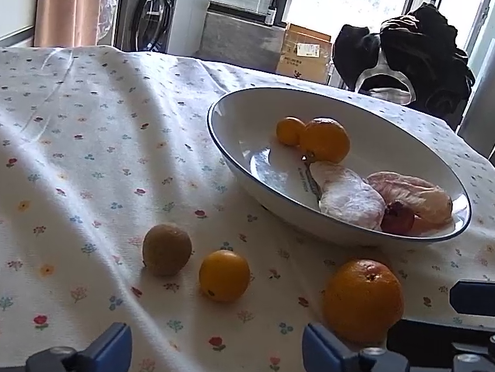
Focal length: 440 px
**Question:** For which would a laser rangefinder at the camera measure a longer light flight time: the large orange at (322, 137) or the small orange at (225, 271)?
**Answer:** the large orange

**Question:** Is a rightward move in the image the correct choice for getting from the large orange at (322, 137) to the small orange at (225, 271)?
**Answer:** no

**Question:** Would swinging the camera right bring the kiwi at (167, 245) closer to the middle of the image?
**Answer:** no

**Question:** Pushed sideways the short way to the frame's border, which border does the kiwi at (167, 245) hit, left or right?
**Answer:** left

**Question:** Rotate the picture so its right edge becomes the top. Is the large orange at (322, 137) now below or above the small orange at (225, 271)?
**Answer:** above

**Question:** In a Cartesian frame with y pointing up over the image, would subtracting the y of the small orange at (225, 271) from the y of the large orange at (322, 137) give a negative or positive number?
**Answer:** positive

